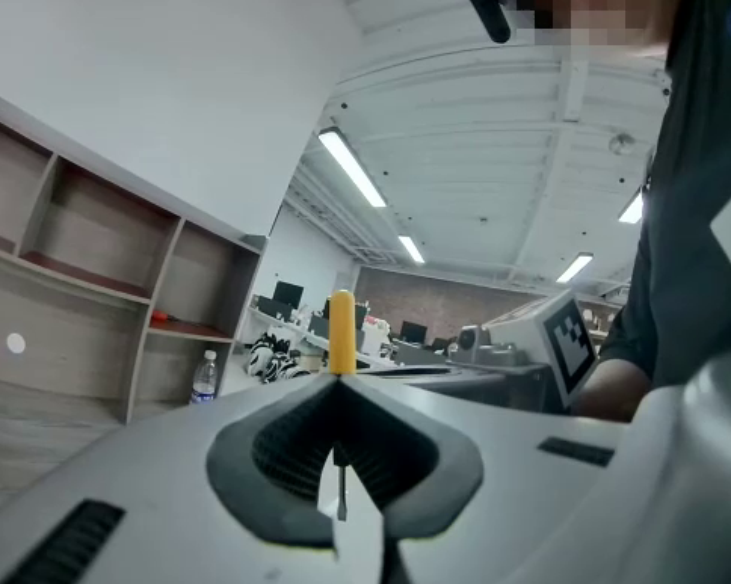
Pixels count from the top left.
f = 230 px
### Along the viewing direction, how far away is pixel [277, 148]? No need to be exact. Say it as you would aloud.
Seventy-three centimetres

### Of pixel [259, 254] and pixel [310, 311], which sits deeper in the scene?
Pixel [310, 311]

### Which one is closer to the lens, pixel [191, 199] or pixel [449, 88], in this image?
Pixel [191, 199]

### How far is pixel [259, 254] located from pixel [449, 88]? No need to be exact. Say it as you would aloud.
One hundred ninety-six centimetres

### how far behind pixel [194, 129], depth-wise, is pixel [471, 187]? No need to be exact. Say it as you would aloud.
Two hundred fourteen centimetres

